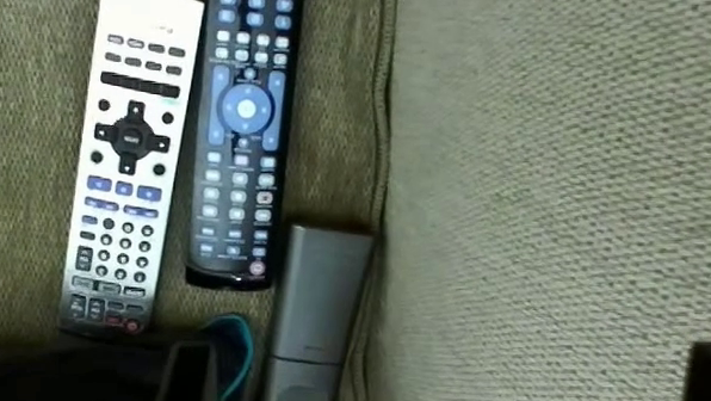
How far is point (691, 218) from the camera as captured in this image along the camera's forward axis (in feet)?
0.875

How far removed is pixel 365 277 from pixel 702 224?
0.251m

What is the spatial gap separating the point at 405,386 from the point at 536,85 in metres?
0.170

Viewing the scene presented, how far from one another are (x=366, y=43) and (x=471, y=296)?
0.587 ft

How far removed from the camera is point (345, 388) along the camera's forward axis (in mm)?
518

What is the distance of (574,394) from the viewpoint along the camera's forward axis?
0.294m

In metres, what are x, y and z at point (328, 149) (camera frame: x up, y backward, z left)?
(0.028, -0.486, 0.015)

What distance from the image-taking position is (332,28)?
0.473 metres

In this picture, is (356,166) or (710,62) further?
(356,166)

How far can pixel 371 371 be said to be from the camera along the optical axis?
515mm

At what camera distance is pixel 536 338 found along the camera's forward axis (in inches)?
12.17

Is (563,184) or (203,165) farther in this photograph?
(203,165)

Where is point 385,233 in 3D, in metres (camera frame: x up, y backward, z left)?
(-0.019, -0.497, -0.017)

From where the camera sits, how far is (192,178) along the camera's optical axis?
469 millimetres

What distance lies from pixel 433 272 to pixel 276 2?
16.0cm

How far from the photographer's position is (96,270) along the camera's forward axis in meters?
0.466

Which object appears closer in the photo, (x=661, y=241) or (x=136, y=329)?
(x=661, y=241)

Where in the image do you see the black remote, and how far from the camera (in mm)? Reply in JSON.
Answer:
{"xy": [248, 79], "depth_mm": 450}
